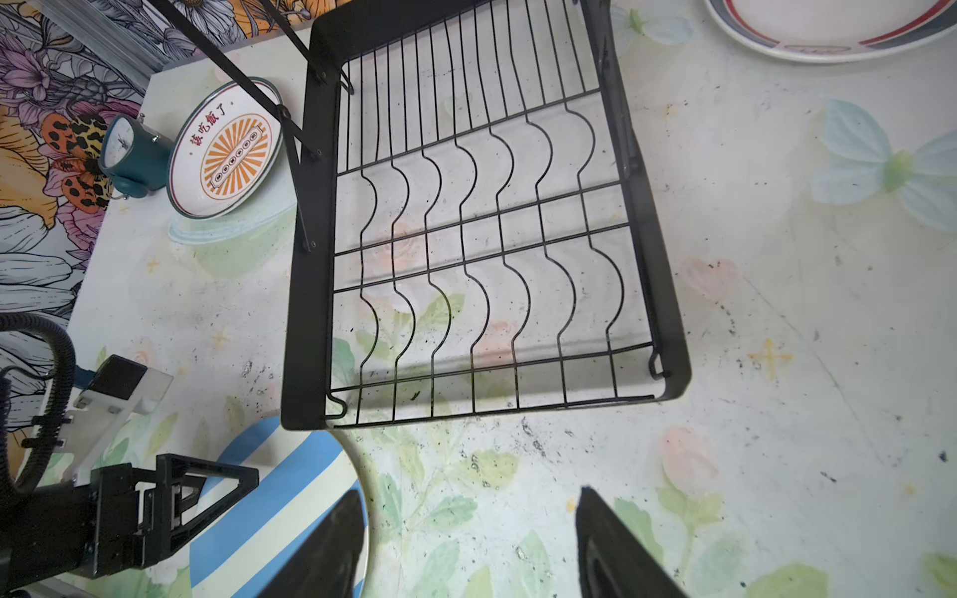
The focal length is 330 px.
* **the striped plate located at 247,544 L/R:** left
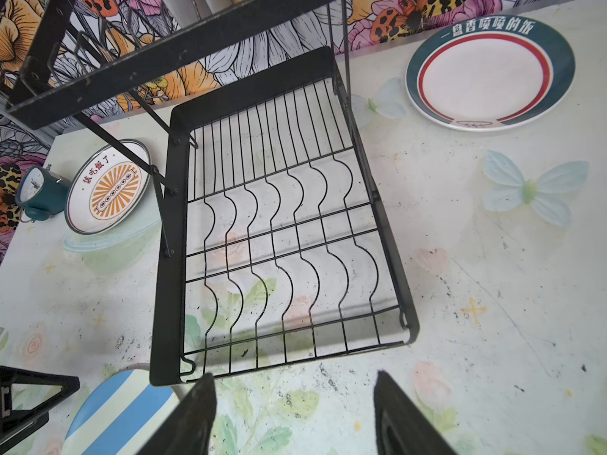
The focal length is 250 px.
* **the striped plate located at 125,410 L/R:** left
